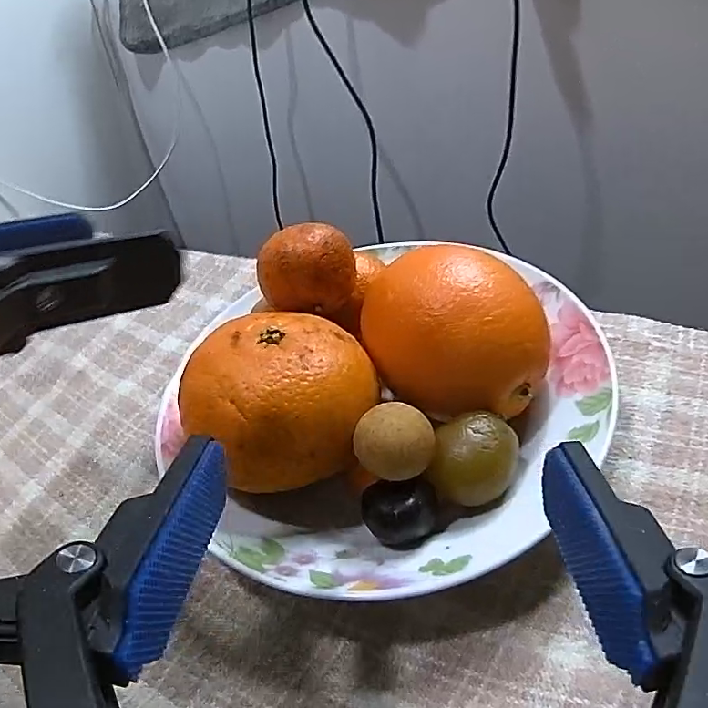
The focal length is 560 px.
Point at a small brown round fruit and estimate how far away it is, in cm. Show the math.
Location: (394, 441)
Opposite edges: (353, 441), (435, 441)
Size in pixels = 435 − 353 = 82 px
Physical size ≈ 2.5 cm
Distance from the camera = focal length × physical size / size in pixels = 560 × 2.5 / 82 = 17.1 cm
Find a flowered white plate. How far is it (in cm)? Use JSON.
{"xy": [308, 544], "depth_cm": 17.2}
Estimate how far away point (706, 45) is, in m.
0.298
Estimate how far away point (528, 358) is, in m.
0.186
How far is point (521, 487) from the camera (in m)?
0.176
